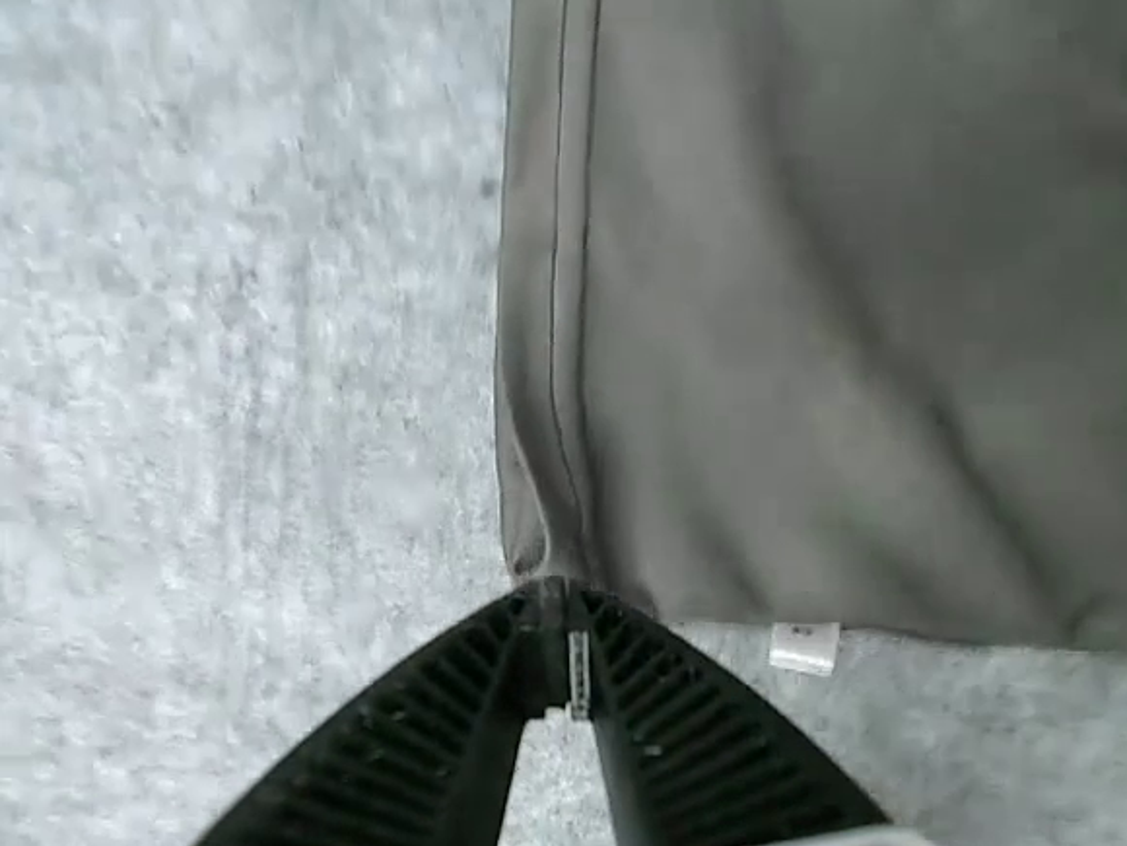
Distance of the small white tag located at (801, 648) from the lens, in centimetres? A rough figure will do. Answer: Estimated at 22 centimetres.
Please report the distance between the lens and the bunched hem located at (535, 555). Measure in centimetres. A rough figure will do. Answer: 21 centimetres.
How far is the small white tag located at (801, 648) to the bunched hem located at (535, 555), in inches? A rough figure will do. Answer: My estimate is 3 inches.
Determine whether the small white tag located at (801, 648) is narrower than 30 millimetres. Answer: Yep.
